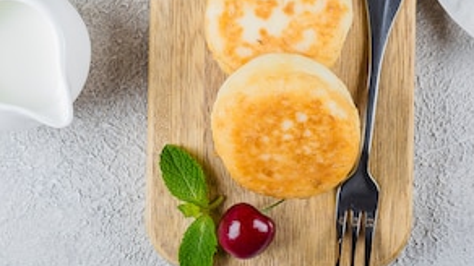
The estimated distance from the round fried pancake at pixel x=286, y=127 to the green mint sprig at pixel x=192, y=210 is 6.4 cm.
The camera is separated from the round fried pancake at pixel x=286, y=127 by 77.9 cm.
Relative to the camera, the green mint sprig sits at a depth of 79.3 cm.
Relative to the camera, the point at x=443, y=47 sits at a depth of 84.5 cm.
The range from the camera to the black fork is 79.9 cm.
The depth of the white milk jug is 78.5 cm.
distance from the white milk jug at pixel x=8, y=49 to the black fork at pixel x=361, y=177 is roughly 18.5 cm
